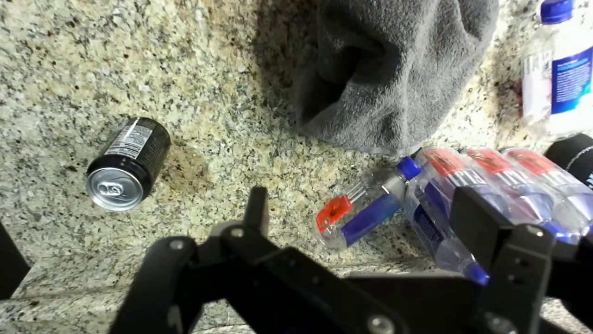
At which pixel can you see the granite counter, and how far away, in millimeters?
[222, 93], 435 millimeters

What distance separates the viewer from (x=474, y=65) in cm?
41.1

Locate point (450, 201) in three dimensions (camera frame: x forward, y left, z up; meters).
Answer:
(0.422, -0.188, -0.042)

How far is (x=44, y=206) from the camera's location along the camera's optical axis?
492 millimetres

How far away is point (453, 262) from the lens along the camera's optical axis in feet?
1.379

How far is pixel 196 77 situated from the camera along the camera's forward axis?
421 millimetres

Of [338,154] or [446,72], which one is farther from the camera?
[338,154]

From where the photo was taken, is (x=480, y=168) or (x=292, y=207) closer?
(x=480, y=168)

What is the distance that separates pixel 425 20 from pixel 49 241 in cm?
60.2

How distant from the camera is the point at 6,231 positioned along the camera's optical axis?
0.511 m

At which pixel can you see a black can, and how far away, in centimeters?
[134, 153], 36.2 centimeters

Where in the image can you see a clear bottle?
(370, 218)

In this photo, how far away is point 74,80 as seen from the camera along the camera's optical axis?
1.334ft

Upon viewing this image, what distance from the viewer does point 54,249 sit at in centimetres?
53.5

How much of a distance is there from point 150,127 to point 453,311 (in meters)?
0.406

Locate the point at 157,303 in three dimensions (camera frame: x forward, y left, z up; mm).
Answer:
(84, 35, -33)

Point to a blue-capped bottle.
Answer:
[571, 79]

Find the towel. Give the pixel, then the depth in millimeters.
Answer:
(402, 79), 319 millimeters

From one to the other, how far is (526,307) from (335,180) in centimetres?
45.2

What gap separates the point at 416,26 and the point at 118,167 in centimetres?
31.7

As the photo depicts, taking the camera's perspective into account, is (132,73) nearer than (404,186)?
Yes

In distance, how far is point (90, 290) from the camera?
0.481m
